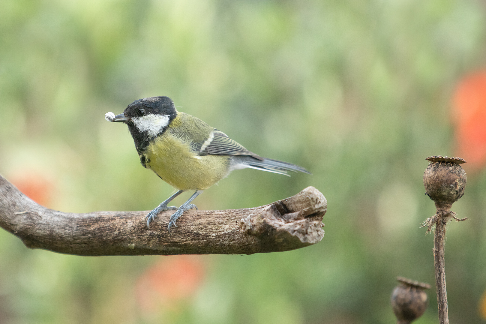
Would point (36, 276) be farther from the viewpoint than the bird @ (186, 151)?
Yes.
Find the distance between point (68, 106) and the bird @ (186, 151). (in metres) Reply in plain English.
In the real scene, point (68, 106) and the bird @ (186, 151) are separated by 0.178 metres, point to point.
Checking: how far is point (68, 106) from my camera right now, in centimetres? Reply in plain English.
The z-distance from the camera to point (68, 106) is 49.9 centimetres.
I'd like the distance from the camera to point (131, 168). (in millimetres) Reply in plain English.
Point (131, 168) is at a depth of 483 millimetres.
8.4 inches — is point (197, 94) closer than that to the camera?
No.
